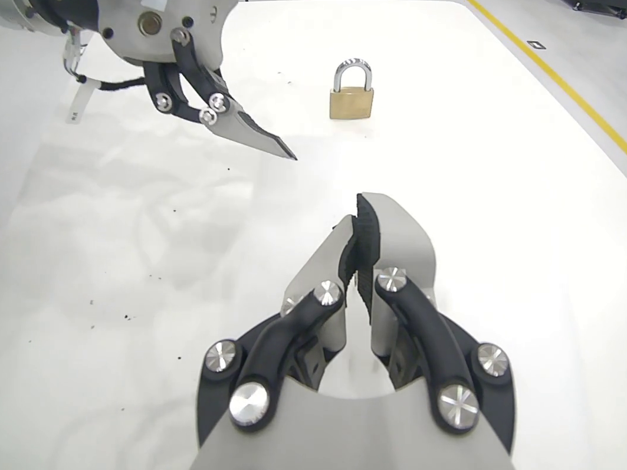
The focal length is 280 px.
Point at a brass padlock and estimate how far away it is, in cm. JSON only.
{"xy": [348, 102], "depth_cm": 29.2}
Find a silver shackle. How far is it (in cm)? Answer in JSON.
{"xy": [348, 63], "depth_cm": 26.2}
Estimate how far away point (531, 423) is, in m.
0.160
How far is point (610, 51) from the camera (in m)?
2.206
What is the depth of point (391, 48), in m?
0.404
